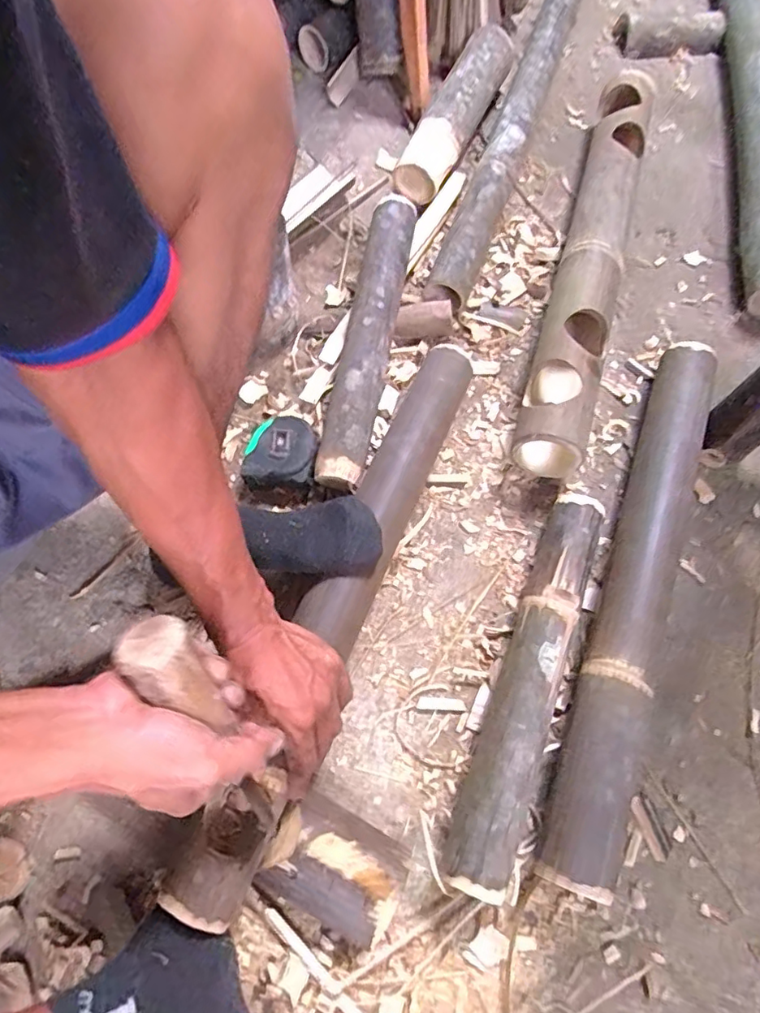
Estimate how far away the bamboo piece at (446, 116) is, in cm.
81.9
